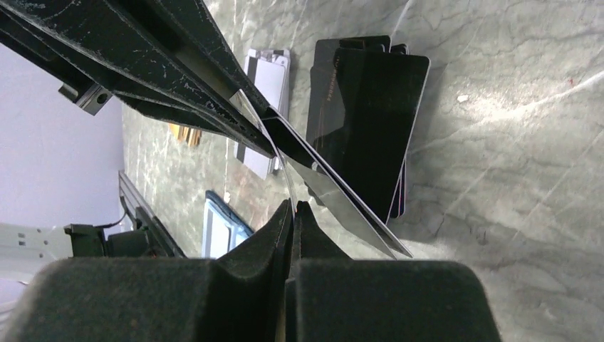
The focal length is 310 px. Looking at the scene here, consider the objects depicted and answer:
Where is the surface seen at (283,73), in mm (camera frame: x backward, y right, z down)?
(-210, -16, -65)

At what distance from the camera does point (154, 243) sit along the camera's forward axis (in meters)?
0.506

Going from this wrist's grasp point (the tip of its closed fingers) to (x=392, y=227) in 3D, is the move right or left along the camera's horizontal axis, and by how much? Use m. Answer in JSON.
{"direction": "right", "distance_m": 0.051}

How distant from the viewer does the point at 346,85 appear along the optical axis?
165 mm

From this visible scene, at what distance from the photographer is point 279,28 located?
0.729 ft

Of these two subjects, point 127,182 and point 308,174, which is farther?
point 127,182

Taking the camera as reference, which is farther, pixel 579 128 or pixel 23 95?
pixel 23 95

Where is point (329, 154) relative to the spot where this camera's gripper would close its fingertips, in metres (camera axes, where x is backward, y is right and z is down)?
(-0.028, 0.018, -0.027)

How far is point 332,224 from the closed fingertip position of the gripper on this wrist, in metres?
0.055

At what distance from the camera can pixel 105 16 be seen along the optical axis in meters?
0.099

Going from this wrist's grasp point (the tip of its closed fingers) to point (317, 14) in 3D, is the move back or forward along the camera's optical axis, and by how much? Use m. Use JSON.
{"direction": "forward", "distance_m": 0.043}

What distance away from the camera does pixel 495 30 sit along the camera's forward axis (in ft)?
0.391

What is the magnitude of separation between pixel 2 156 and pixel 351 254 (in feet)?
2.457

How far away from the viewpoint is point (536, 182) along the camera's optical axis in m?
0.114

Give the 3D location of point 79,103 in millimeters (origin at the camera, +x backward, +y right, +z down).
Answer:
(-146, -109, -32)

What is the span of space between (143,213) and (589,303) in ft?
2.004

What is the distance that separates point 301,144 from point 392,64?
57 millimetres

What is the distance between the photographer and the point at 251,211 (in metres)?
0.275

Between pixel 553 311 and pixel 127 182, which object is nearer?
pixel 553 311

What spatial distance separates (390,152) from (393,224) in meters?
0.040

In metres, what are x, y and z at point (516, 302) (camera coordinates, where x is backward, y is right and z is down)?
(-0.122, 0.084, 0.053)

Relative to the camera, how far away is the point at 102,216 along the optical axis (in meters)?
0.747

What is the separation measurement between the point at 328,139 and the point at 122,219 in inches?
24.69

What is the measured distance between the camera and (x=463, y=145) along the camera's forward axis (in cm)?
13.2

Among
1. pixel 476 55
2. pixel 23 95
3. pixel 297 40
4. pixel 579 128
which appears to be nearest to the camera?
pixel 579 128

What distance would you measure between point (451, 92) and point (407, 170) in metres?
0.041

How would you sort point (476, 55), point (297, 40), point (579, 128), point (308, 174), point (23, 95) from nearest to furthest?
point (579, 128), point (476, 55), point (308, 174), point (297, 40), point (23, 95)
